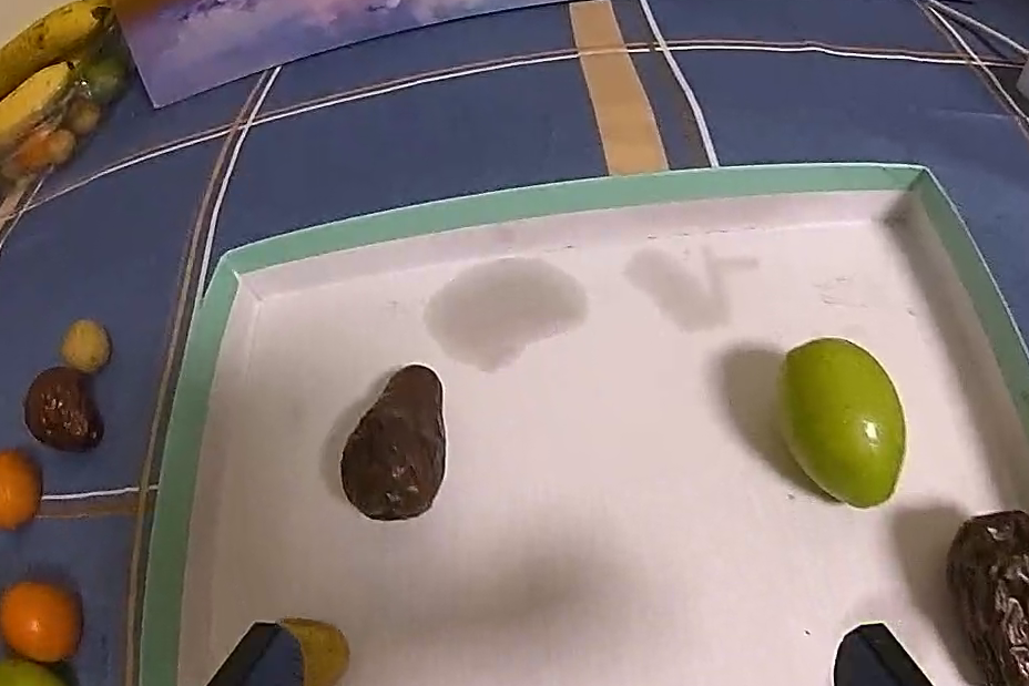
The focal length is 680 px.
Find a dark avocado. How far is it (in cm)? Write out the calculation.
Pixel: (394, 443)
Endpoints: (345, 443), (446, 443)
Apparent size = 446 - 345 = 101 px
Physical size ≈ 3.1 cm
Depth = focal length × physical size / apparent size = 680 × 3.1 / 101 = 20.9 cm
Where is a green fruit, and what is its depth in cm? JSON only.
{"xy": [839, 418], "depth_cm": 18.2}
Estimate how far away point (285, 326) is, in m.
0.258
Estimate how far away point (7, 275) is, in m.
0.313
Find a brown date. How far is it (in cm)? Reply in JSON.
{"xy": [1006, 597], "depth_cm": 15.6}
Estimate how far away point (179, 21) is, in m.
0.324
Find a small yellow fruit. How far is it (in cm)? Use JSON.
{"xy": [321, 653], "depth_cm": 18.2}
